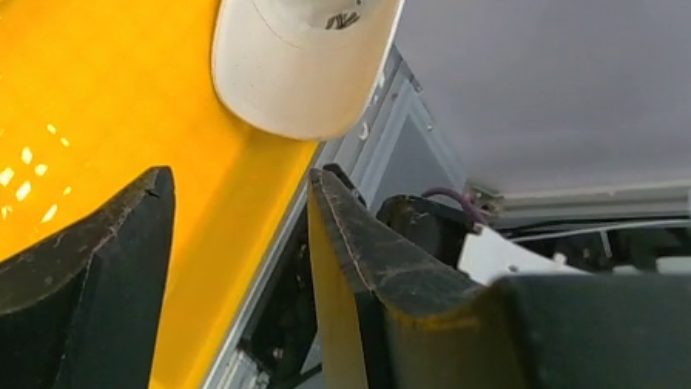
Which way along the left-right axis of the frame is the dark logo from the hand?
right

Does the yellow tray at 73,79 appear to the left or to the right of the dark logo in the frame?
left

Would a 20 cm advance of the gripper leave its fingertips short of the spot where they're even with the dark logo? (yes/no)
yes

